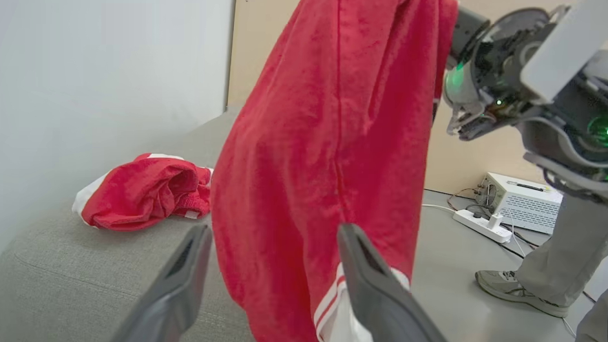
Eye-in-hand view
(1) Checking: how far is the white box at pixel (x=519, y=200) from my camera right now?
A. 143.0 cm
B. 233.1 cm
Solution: A.
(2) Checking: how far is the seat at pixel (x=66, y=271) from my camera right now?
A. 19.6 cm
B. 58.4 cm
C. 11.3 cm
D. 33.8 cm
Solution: D.
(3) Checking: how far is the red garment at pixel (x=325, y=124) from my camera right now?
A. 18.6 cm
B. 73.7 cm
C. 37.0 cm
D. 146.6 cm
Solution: A.
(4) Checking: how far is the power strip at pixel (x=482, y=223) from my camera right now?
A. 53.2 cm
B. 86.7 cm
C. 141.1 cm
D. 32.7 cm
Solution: C.
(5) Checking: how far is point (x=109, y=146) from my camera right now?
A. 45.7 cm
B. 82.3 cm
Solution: B.
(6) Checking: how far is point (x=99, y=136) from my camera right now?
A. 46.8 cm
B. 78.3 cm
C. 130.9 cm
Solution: B.
